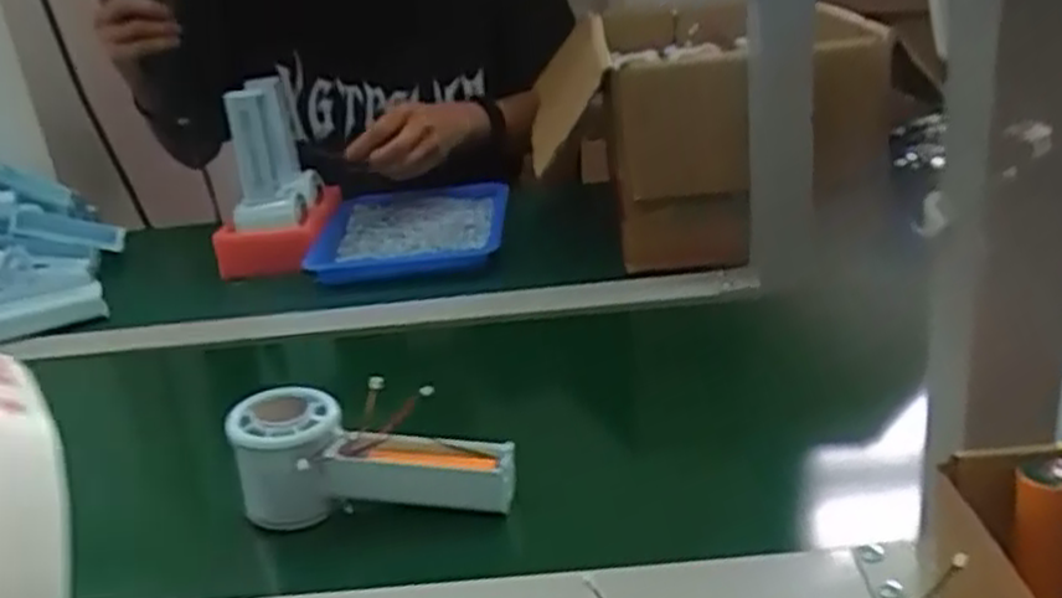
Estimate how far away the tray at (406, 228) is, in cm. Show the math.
Edges: (309, 248), (504, 226)
Real size: about 19.1 cm
Apparent size = sqrt((504 - 309)^2 + (248 - 226)^2) = 196 px
Focal length: about 920 px
Distance = focal length * real size / apparent size = 920 * 19.1 / 196 = 89.7 cm
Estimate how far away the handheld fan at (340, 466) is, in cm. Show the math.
Edges: (235, 464), (512, 442)
Real size: about 15.3 cm
Apparent size = sqrt((512 - 235)^2 + (464 - 442)^2) = 278 px
Distance = focal length * real size / apparent size = 920 * 15.3 / 278 = 50.6 cm
